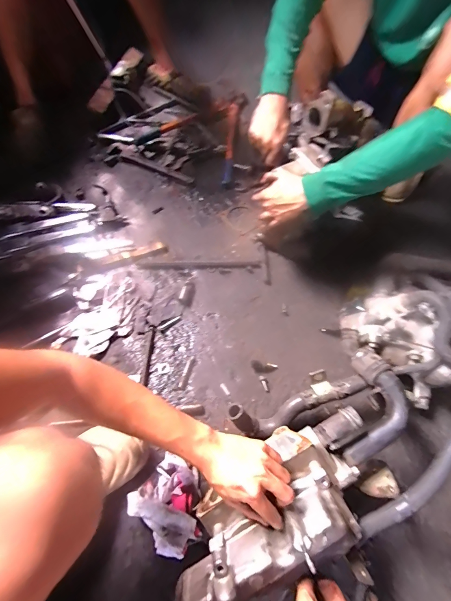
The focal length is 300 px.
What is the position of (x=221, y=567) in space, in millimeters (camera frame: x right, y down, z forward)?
(-5, 350, 389)

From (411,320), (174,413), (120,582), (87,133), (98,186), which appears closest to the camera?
(174,413)

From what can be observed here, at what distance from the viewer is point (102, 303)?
2.330ft

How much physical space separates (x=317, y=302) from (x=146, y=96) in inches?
45.10

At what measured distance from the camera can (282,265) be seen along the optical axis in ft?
2.746

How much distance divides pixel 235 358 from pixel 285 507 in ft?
1.065

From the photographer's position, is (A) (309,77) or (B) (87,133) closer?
(A) (309,77)

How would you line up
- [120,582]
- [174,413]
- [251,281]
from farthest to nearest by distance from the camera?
[251,281]
[120,582]
[174,413]

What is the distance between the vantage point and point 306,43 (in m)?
0.776

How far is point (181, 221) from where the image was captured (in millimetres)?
896

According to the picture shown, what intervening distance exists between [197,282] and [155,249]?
16.4cm

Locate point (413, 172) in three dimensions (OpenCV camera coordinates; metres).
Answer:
(0.331, -0.226, 0.522)

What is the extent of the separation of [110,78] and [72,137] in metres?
0.267

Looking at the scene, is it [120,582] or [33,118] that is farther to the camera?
[33,118]

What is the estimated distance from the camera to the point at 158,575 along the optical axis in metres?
0.493

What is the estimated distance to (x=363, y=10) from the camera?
764 millimetres

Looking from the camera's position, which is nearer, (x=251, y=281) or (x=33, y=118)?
(x=251, y=281)

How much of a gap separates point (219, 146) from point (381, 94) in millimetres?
523

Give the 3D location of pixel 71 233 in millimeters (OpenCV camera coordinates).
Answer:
(-423, -183, 812)

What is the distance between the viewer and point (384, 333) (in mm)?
602

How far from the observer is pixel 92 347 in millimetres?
667

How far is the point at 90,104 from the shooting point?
110.9 centimetres

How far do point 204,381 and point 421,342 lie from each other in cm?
46.7
